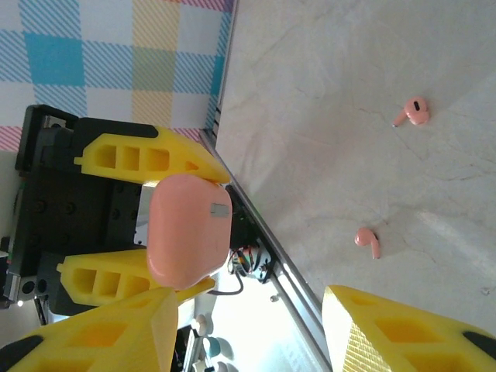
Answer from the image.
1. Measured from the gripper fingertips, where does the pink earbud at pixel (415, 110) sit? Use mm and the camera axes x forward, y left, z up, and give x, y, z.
(145, -133, 95)
